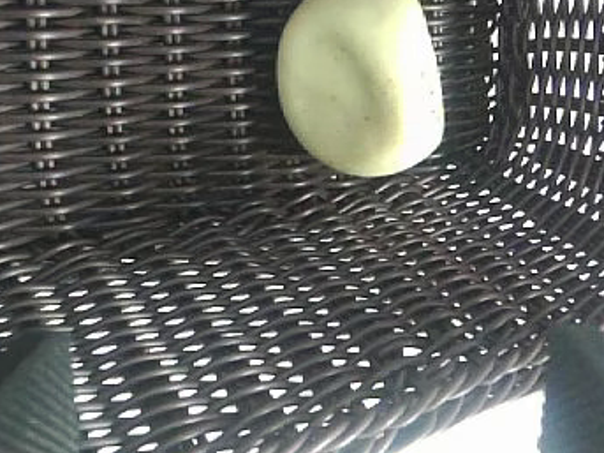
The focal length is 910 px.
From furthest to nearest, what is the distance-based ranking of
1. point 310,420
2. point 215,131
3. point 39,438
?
point 215,131 > point 310,420 > point 39,438

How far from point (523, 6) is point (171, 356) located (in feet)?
0.66

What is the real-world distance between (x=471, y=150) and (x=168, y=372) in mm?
178

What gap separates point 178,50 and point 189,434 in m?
0.12

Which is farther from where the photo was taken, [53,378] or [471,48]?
[471,48]

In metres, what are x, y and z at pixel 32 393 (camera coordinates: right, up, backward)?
(-0.027, -0.017, -0.095)

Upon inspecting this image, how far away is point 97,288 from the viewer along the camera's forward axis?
0.26 m

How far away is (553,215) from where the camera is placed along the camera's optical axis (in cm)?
33.2

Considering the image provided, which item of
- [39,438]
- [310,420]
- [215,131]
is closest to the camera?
[39,438]

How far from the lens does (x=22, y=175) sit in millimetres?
265

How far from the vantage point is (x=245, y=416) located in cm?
22.0

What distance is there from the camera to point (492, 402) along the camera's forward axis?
0.25 metres

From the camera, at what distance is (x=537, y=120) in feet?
1.15

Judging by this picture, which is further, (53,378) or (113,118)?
(113,118)

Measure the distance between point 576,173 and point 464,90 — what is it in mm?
55

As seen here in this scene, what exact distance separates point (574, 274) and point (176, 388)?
140mm

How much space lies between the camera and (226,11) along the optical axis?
0.943 feet

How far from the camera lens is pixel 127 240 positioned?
11.29 inches

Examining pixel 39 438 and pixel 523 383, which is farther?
pixel 523 383

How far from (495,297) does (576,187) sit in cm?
7.6

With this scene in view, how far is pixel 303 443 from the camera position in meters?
0.21

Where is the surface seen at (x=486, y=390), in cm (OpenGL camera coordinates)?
(5.0, -4.4, -24.9)

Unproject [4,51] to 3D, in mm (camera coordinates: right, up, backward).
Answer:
(-83, 48, -252)
